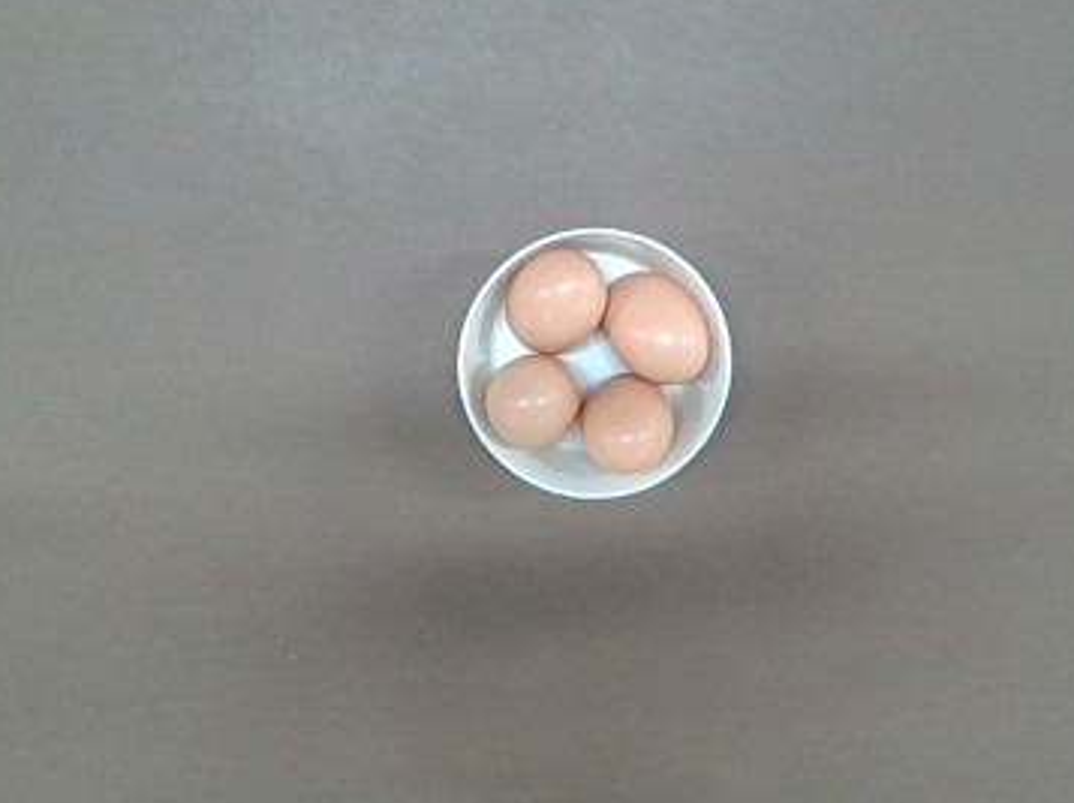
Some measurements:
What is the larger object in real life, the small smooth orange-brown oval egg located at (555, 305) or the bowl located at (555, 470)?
the bowl
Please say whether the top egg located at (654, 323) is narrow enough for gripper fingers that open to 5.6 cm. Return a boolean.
true
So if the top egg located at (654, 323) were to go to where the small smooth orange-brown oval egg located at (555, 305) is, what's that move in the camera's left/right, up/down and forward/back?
4.3 cm left; 0.7 cm up; 0.5 cm back
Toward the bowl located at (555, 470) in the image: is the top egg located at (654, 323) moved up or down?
down
